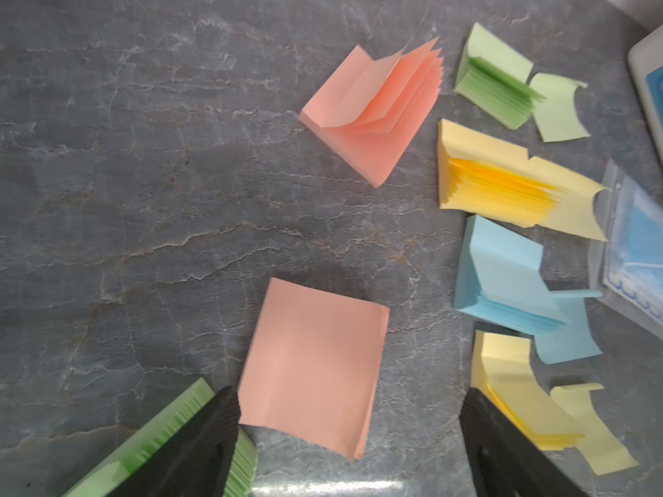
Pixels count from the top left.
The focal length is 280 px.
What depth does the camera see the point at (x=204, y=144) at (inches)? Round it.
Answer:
7 inches
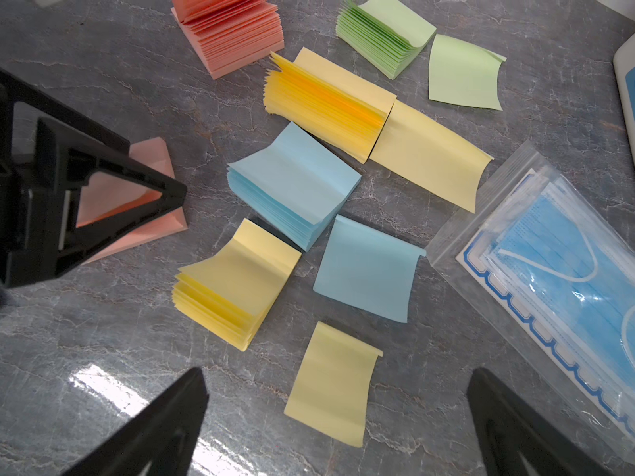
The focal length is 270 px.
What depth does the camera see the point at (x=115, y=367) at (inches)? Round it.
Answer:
8 inches
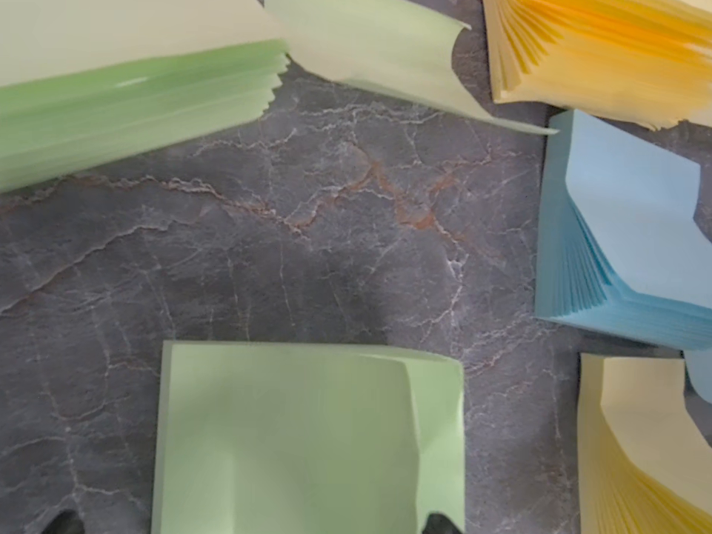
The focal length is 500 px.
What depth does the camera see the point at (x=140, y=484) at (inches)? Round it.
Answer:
5 inches
